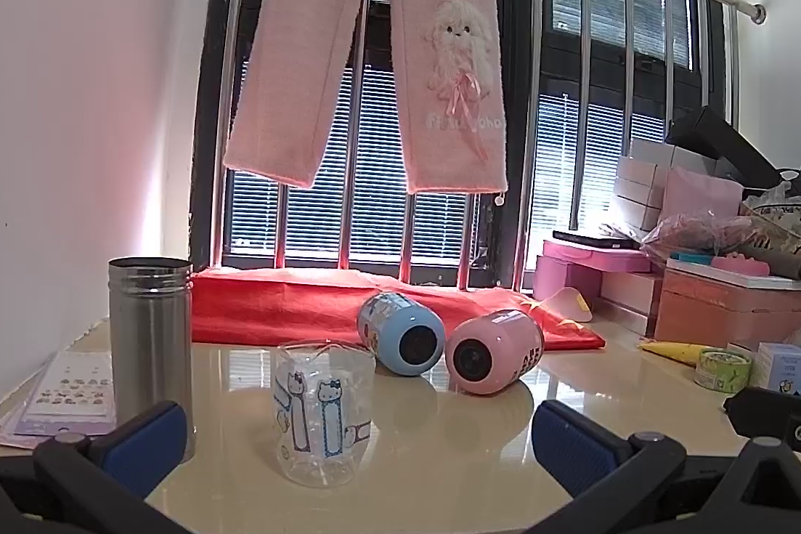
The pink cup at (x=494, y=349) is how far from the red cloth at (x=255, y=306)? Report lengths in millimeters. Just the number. 395
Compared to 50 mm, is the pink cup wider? yes
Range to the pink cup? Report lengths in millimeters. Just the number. 539
